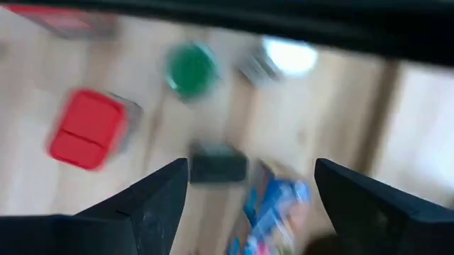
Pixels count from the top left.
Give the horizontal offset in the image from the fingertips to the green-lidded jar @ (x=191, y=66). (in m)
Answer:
left by 0.041
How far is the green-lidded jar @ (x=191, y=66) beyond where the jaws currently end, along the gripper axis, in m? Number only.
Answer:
0.092
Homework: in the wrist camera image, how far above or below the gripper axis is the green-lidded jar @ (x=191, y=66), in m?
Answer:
up by 0.038
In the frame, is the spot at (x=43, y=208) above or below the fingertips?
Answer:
below
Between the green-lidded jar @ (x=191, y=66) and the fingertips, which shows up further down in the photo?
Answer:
the fingertips
